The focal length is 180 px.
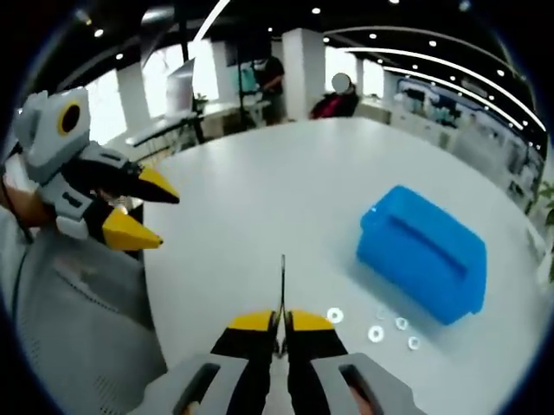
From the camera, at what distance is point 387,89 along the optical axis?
356.8 centimetres

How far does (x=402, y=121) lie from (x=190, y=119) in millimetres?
2582

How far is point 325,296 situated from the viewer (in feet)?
0.557

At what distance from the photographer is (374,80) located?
11.728 feet

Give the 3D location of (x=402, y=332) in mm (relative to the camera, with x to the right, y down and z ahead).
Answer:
(122, 111, 125)

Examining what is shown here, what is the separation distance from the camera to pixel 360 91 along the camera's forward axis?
400.0 centimetres

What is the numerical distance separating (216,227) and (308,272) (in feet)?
0.470

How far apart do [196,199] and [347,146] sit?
1.424 ft

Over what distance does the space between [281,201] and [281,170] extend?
110 millimetres

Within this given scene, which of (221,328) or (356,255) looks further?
(356,255)

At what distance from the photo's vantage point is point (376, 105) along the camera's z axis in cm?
232.6

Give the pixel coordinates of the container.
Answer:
[422,251]

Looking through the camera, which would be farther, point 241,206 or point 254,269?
point 241,206

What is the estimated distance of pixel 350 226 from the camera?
0.242 meters

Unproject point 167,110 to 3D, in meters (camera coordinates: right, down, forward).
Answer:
(-0.488, -0.480, 0.580)

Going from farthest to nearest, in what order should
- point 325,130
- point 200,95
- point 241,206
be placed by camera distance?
point 200,95 > point 325,130 > point 241,206

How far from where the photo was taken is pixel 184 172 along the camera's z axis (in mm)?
415

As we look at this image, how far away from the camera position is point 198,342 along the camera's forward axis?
0.439 feet

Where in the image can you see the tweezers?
[282,280]
